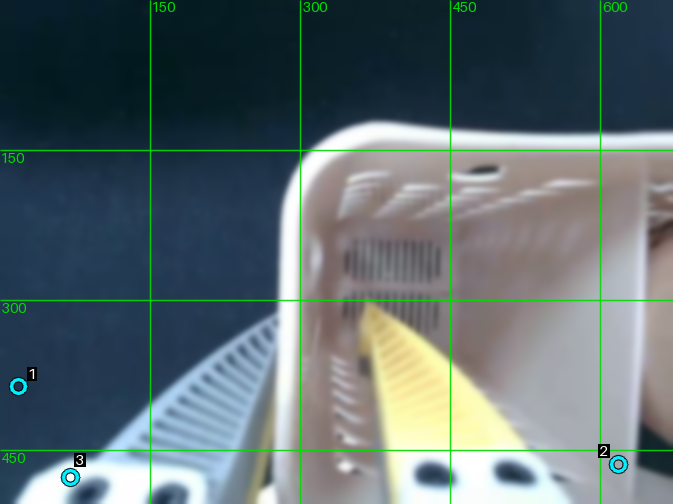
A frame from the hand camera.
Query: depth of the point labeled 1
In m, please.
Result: 0.238 m.
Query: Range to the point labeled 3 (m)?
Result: 0.071 m.
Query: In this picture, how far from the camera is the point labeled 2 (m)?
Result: 0.132 m.
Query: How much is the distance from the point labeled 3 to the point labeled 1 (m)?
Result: 0.206 m.
